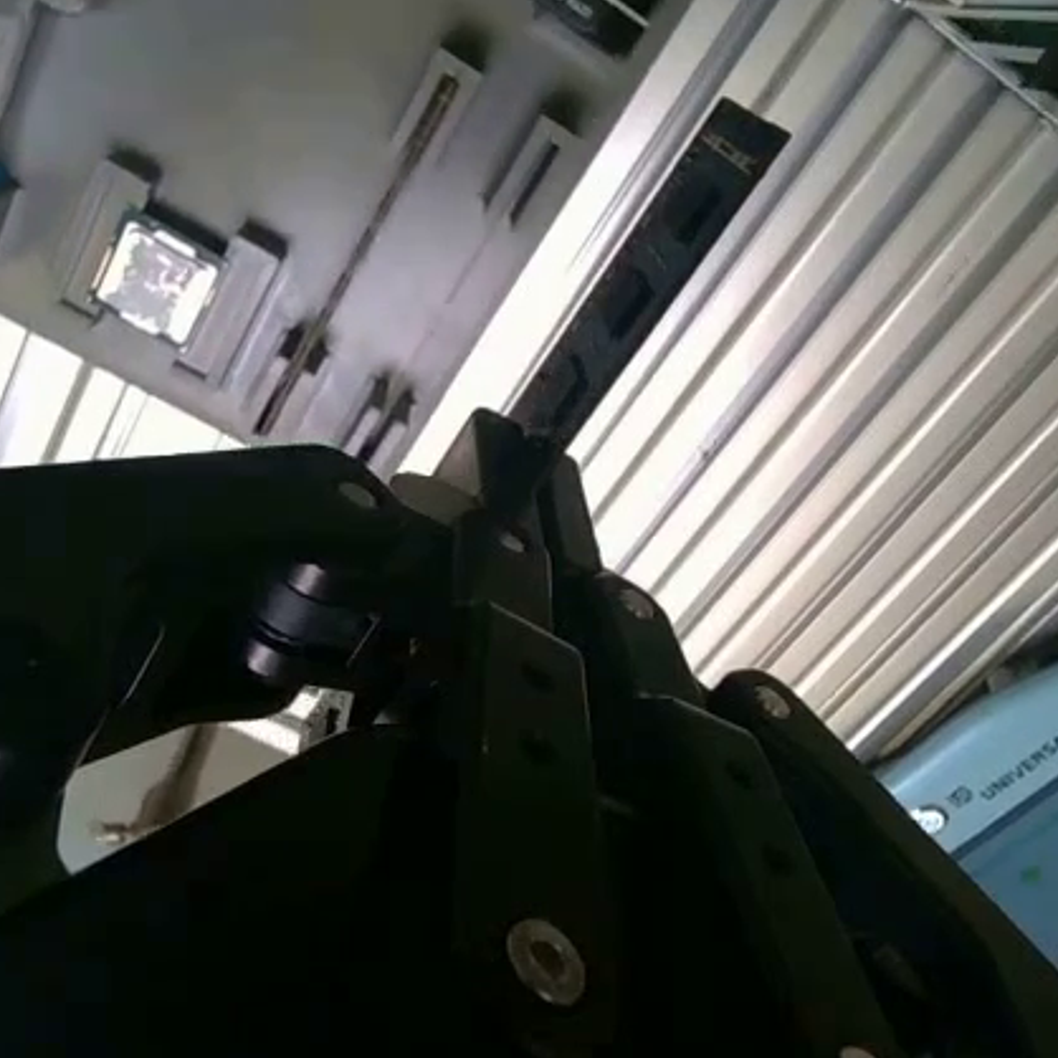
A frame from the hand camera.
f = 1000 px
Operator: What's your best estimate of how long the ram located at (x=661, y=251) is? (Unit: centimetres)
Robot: 5.3 cm end to end.
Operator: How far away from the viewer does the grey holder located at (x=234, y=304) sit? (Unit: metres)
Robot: About 0.339 m from the camera.
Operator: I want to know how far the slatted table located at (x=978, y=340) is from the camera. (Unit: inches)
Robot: It's roughly 13.9 in from the lens.
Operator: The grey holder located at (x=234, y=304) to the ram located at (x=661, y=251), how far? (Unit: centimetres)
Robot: Close to 23.0 cm.
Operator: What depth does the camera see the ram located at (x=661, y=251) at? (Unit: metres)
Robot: Somewhere near 0.139 m.
